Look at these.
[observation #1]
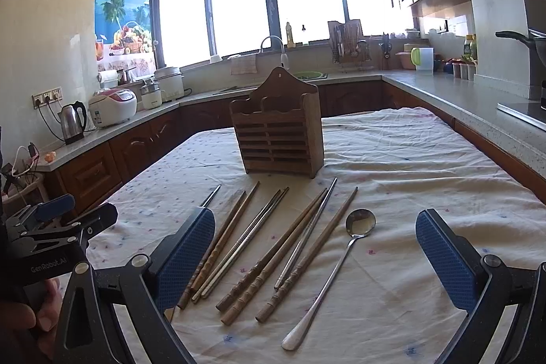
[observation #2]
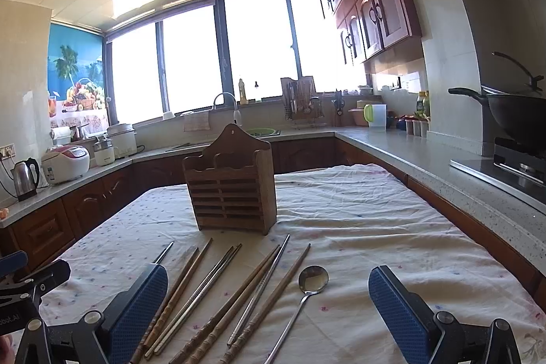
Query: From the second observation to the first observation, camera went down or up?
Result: down
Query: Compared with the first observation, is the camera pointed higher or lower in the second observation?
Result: higher
